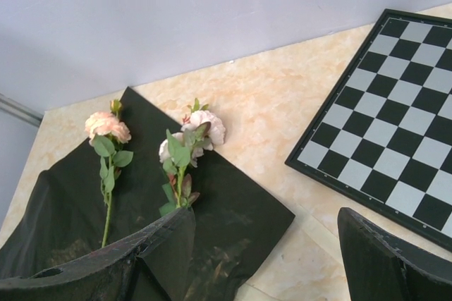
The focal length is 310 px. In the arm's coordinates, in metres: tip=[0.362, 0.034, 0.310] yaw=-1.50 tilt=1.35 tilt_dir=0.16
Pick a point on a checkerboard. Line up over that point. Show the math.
Checkerboard: pixel (436, 137)
Spot straight below the gripper: (350, 280)
Offset right in the image ≈ 0.135 m
Offset up in the image ≈ 0.170 m
Image right, in the arm's axes = (cos(yaw), sin(yaw)) = (cos(-1.50), sin(-1.50)) = (0.071, -0.997)
Image up, in the arm's axes = (-sin(yaw), cos(yaw)) = (0.997, 0.071)
Move = offset right · image right + offset up · image up = 0.135 · (0.071, -0.997) + 0.170 · (0.997, 0.071) = (0.179, -0.123) m
Goal = tip + move = (0.362, 0.034) + (0.179, -0.123) = (0.541, -0.089) m
Length of the move = √(0.179² + (-0.123)²) = 0.217 m
Lined up before the move (within 0.02 m)? 0.217 ≥ 0.02, so no
